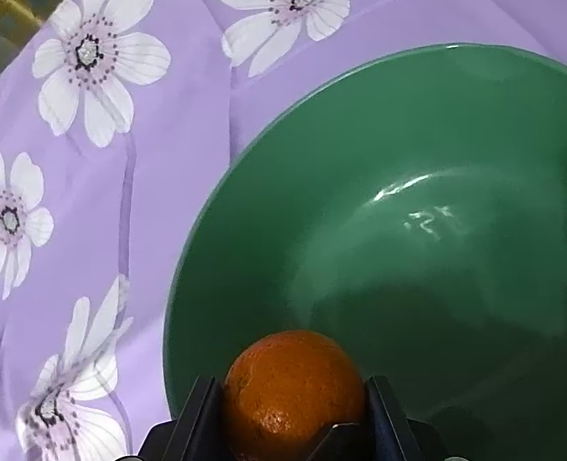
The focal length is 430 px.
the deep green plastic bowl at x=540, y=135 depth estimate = 5.9 inches
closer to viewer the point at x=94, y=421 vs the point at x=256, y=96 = the point at x=94, y=421
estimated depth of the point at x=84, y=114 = 20.7 inches
